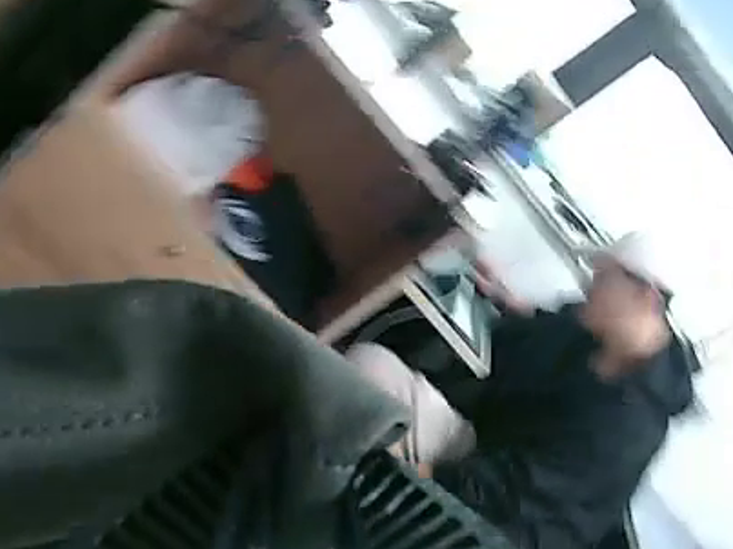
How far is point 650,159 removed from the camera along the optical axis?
2.355 m

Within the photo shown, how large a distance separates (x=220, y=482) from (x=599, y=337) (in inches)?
62.91

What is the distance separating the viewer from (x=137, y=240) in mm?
1275

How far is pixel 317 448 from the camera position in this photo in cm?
12.5

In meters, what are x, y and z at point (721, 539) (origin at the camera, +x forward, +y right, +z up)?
(2.397, 1.039, -0.776)

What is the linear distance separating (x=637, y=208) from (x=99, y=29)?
59.72 inches

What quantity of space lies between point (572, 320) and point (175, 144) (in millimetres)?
897

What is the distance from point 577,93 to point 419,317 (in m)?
0.972

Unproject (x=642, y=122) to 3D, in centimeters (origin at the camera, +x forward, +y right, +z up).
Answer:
(234.2, 77.2, 42.2)

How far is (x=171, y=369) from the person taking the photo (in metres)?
0.143

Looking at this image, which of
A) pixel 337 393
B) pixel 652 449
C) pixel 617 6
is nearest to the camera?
pixel 337 393

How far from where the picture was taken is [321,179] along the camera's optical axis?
1511mm

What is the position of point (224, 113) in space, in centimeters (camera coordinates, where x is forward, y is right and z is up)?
(143.0, -24.5, 27.8)

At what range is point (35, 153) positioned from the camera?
4.275ft

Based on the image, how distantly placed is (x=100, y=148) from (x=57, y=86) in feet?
2.125

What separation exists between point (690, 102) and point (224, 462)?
2.416 metres

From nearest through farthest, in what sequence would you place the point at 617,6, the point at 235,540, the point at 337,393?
the point at 235,540 → the point at 337,393 → the point at 617,6

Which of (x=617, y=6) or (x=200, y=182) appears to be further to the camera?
(x=617, y=6)

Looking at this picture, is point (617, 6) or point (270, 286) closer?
point (270, 286)

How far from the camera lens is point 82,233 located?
129.6cm

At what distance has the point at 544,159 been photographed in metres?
2.422

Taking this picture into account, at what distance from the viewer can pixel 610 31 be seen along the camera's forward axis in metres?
2.294

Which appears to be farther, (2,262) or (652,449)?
(652,449)
